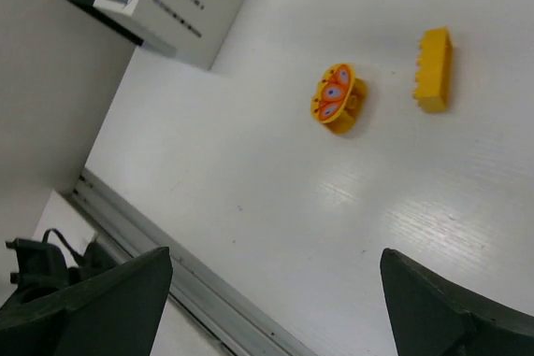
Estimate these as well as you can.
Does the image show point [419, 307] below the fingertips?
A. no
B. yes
B
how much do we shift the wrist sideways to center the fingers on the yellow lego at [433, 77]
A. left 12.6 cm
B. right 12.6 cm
B
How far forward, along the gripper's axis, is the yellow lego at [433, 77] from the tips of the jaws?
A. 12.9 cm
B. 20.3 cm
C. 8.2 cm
B
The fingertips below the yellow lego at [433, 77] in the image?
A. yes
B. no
A
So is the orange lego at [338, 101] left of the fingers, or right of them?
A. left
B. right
B
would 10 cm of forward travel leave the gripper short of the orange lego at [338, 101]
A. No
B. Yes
B
